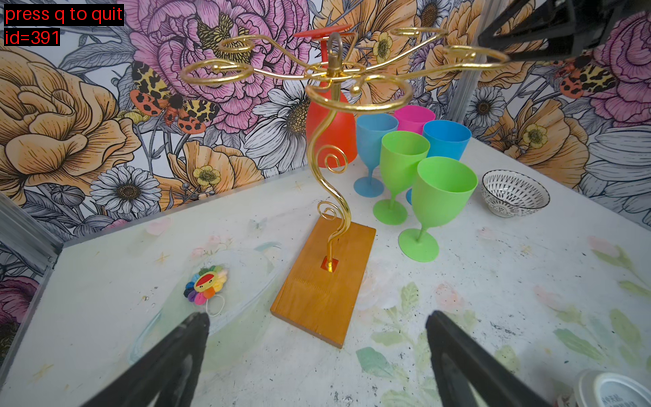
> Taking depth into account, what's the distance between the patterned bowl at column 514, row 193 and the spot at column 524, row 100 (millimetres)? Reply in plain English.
The distance is about 317 millimeters.
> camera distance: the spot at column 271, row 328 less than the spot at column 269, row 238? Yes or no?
yes
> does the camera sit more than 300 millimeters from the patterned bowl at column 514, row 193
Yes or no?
yes
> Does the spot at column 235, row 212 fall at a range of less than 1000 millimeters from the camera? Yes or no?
yes
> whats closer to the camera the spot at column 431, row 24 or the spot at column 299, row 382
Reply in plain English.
The spot at column 299, row 382, it seems.
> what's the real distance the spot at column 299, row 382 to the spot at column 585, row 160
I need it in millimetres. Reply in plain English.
The distance is about 798 millimeters.
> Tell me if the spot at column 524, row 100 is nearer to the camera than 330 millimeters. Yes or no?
no
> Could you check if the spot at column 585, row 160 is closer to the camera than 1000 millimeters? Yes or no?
yes
